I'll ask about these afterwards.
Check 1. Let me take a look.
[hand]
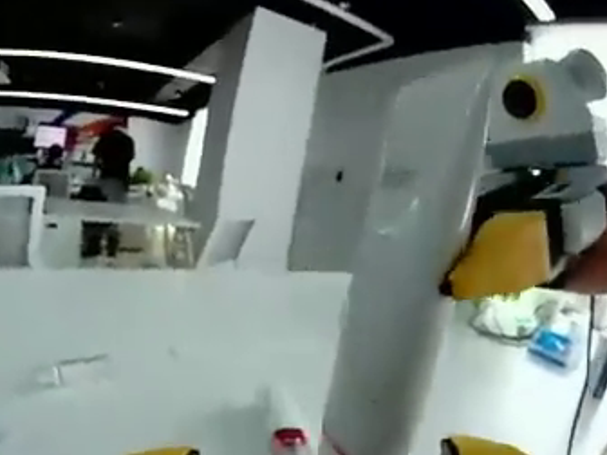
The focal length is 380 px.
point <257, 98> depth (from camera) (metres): 3.04
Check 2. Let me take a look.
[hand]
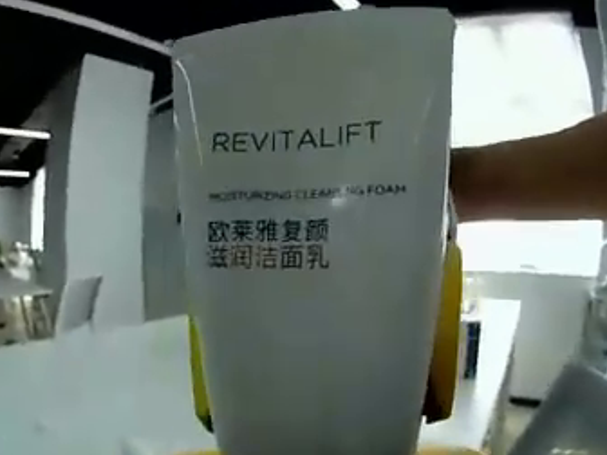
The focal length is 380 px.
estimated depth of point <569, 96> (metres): 2.03
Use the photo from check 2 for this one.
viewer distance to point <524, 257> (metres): 2.18
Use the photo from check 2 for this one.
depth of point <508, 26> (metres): 2.26
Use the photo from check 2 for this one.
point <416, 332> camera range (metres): 0.06
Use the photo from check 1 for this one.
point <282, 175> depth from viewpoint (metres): 3.29
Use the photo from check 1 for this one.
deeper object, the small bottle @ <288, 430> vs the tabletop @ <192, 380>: tabletop
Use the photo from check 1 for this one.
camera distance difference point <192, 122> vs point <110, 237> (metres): 2.15
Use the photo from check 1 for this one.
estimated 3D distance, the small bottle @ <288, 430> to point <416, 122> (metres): 0.36
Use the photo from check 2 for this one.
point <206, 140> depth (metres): 0.06
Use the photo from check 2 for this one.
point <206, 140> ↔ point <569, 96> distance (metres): 2.82
